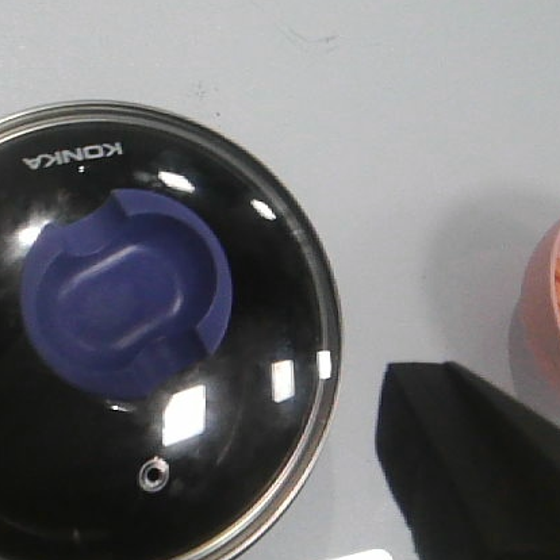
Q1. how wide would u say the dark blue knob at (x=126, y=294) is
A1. 6.0 cm

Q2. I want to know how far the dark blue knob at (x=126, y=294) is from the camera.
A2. 19.1 cm

